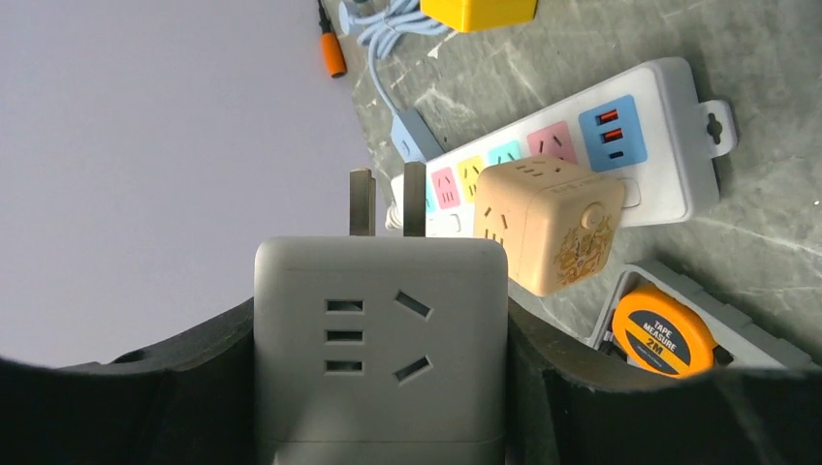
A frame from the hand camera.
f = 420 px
If the image is revealed gradually from the bottom up, which of the tan plug at (x=549, y=203) or the long white power strip at (x=635, y=130) appears last?
Answer:
The long white power strip.
Viewing this photo on a small screen that starts at the top and scrolls down, which of the tan plug at (x=549, y=203) or the long white power strip at (x=635, y=130) comes into view first?
Answer:
The long white power strip.
Which side of the photo is the long white power strip at (x=635, y=130) on, right or left?
Answer:
Right.
